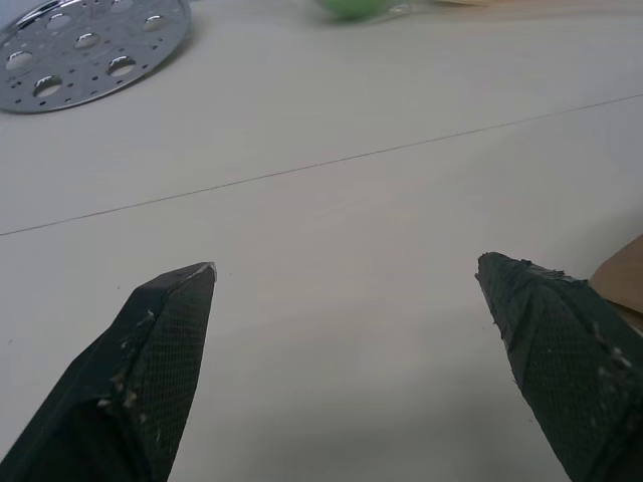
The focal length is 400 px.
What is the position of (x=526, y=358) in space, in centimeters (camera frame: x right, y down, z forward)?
(4.2, 2.4, 8.1)

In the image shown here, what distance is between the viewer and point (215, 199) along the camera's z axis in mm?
224

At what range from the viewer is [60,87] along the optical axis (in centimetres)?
33.7

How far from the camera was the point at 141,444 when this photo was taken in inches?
2.41

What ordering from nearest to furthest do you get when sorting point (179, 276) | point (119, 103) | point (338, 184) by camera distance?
point (179, 276) → point (338, 184) → point (119, 103)

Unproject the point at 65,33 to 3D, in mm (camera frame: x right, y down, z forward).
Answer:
(-248, -203, 384)

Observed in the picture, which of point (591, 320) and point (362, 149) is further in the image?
point (362, 149)

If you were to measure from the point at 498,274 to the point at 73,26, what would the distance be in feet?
1.53

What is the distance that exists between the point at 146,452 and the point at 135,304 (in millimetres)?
24

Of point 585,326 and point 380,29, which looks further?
point 380,29

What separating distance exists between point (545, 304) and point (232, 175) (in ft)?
0.64

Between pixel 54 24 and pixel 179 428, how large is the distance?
47.5 cm

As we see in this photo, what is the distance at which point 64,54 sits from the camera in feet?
1.20

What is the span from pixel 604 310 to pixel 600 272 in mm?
81

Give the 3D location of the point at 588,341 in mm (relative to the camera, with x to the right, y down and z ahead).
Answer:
(43, 16, 63)

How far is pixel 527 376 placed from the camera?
3.17 inches

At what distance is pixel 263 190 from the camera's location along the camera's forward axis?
0.727 ft

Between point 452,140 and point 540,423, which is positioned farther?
point 452,140

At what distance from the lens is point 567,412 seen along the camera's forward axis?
0.07 metres

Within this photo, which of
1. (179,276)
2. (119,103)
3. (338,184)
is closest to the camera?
(179,276)

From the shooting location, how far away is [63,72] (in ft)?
1.14

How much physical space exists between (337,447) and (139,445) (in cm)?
5.4

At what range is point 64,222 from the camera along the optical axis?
23.3 cm
